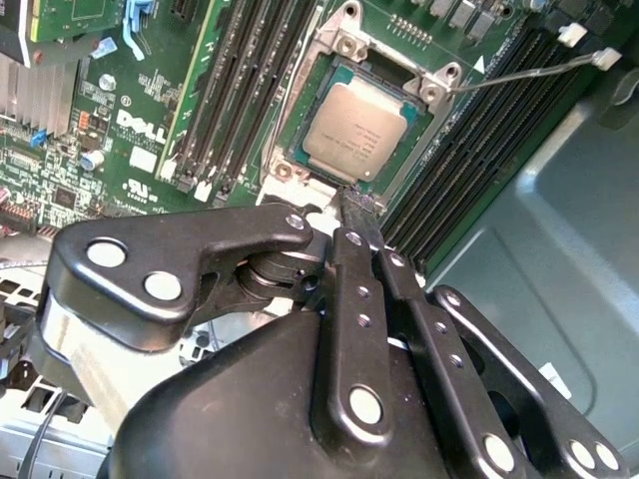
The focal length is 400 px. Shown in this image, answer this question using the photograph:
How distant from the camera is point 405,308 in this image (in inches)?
4.02

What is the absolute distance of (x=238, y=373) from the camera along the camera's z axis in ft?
0.212

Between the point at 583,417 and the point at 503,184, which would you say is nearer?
the point at 583,417

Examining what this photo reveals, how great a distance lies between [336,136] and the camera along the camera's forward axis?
202mm

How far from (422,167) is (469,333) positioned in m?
0.129

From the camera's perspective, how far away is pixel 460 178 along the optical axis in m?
0.219

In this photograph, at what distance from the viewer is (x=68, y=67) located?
0.188m

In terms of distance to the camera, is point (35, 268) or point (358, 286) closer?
point (358, 286)

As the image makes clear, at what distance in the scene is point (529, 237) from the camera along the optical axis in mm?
194

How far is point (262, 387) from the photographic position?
0.064 m

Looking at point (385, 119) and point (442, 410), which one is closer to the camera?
point (442, 410)

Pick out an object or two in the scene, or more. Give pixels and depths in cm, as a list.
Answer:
- cpu (363, 130): 20.0 cm

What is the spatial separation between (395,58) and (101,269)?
0.545ft

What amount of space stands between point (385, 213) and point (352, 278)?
143 millimetres

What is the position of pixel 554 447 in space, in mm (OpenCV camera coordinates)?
(49, 44, 81)

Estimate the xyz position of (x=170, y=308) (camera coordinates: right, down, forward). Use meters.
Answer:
(-0.025, 0.012, 0.066)

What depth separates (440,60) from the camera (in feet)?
0.621

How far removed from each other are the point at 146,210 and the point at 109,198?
22 millimetres
